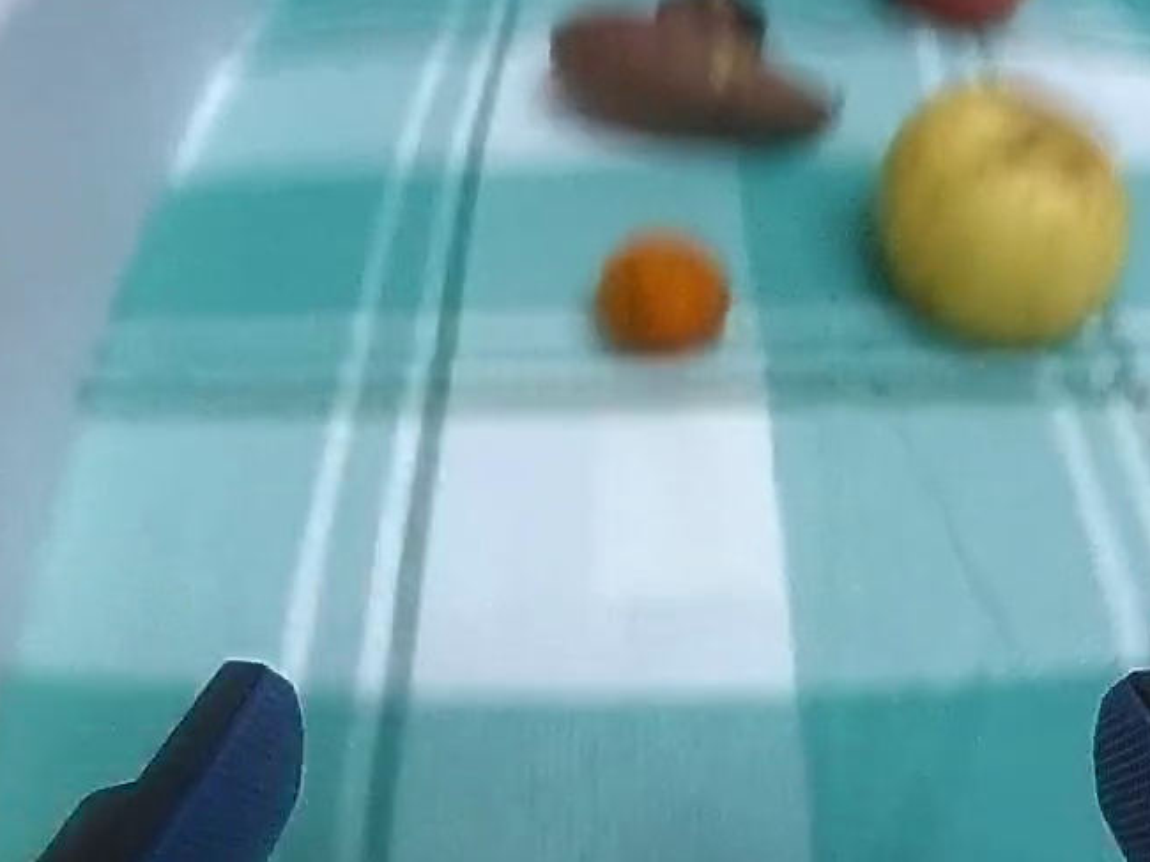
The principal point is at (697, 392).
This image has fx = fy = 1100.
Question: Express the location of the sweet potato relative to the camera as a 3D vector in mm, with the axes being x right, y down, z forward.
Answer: [0, -88, 311]

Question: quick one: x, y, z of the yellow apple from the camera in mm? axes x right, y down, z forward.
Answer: [72, -37, 244]

